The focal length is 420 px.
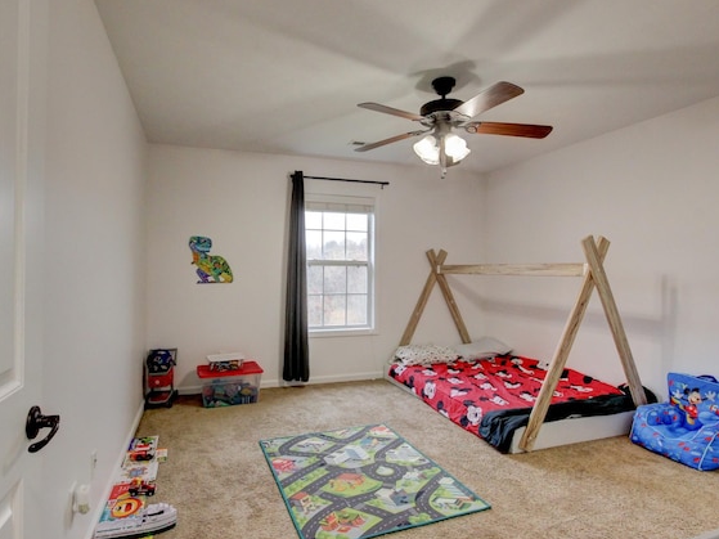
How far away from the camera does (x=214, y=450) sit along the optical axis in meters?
2.75

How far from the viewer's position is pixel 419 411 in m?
3.62

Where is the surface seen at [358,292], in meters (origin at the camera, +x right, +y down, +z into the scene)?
(-0.02, 0.26, 4.69)

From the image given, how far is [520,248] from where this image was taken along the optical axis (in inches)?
186

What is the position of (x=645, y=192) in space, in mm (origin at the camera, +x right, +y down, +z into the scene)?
(2297, -623, 3441)

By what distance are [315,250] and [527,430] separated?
264cm

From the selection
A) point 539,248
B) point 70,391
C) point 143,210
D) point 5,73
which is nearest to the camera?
point 5,73

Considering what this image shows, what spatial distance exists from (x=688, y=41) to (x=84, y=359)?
333 centimetres

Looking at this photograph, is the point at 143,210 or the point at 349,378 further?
the point at 349,378

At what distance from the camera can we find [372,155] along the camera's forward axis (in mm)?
4375

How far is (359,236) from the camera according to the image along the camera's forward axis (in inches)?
185

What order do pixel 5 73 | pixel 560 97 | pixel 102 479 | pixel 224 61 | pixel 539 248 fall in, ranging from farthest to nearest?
pixel 539 248
pixel 560 97
pixel 224 61
pixel 102 479
pixel 5 73

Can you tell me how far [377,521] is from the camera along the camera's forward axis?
79.8 inches

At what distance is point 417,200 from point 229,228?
2.16 m

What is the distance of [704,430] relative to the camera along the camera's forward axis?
2.72 meters

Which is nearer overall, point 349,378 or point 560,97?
point 560,97

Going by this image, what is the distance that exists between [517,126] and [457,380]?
7.54 feet

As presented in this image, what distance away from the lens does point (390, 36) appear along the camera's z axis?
2.16m

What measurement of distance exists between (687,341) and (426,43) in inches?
111

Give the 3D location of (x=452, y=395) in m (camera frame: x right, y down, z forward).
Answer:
(0.76, 1.04, 3.46)

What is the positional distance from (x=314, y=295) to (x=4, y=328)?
12.3 ft

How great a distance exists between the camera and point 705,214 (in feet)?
9.97

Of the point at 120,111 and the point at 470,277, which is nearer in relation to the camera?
the point at 120,111
